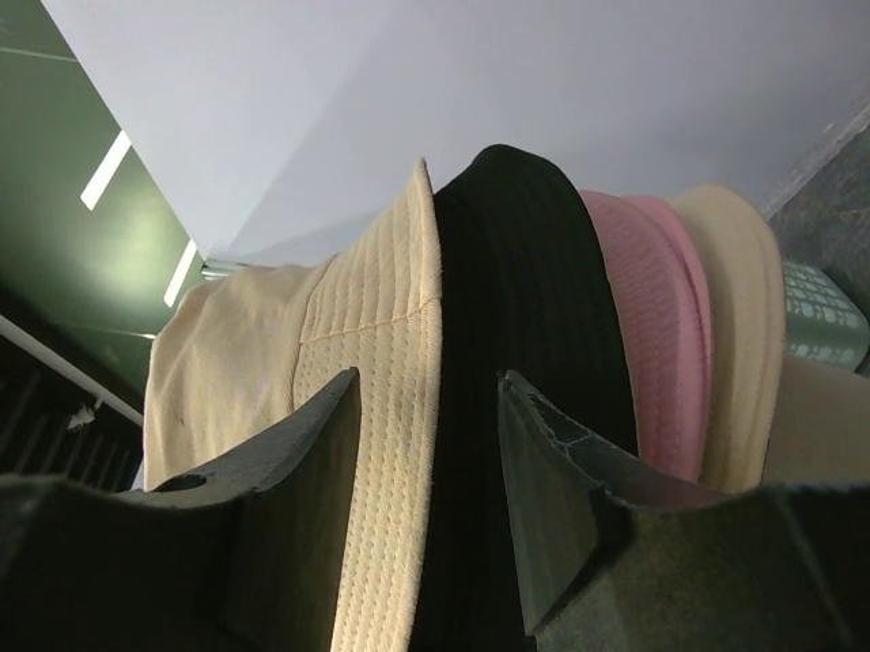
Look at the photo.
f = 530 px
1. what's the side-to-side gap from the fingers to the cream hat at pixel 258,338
Left 6.8 cm.
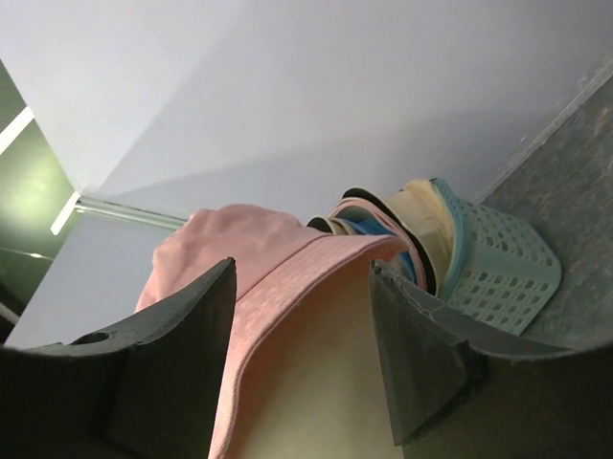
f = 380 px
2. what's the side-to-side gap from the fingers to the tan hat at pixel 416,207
Right 15.8 cm.
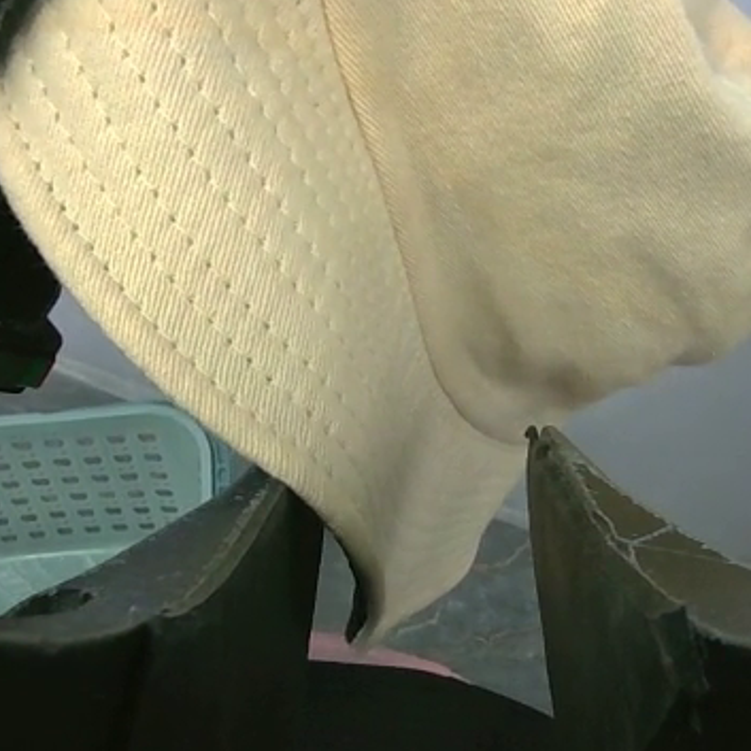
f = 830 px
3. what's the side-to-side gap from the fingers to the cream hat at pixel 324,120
Left 1.4 cm.
